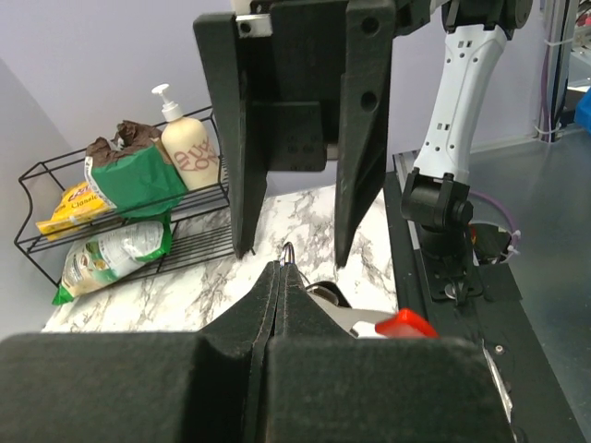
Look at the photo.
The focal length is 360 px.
Which of these is closer to the viewer: the point at (x=237, y=317) or the point at (x=130, y=309)?
the point at (x=237, y=317)

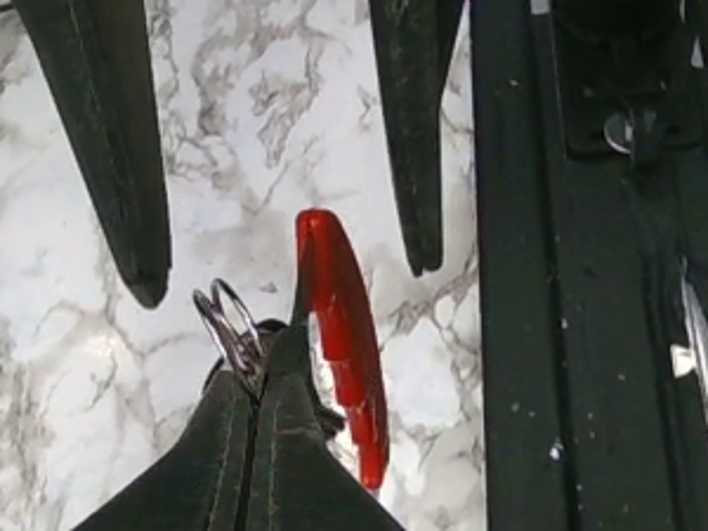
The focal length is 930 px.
Which of these is closer to the viewer: the point at (x=543, y=17) or the point at (x=154, y=333)?
the point at (x=154, y=333)

